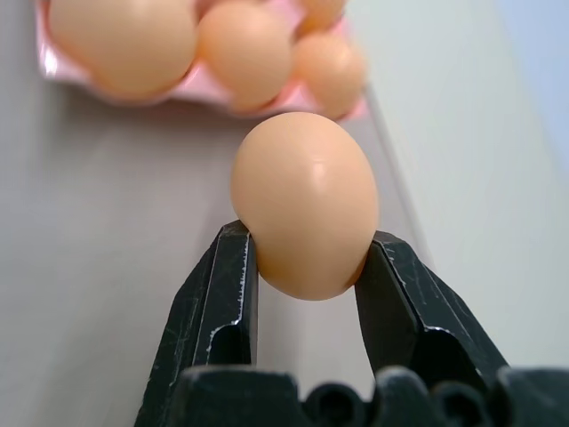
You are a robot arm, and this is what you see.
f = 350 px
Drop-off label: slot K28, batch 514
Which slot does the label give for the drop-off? Slot K28
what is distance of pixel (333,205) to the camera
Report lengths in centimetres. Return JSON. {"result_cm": 7.8}
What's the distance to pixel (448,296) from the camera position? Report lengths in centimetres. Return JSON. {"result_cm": 6.7}
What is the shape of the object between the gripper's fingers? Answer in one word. Oval
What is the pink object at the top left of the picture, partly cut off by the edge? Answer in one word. Tray
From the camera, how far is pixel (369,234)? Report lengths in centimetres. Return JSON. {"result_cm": 8.1}
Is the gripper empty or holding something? The gripper is holding something.
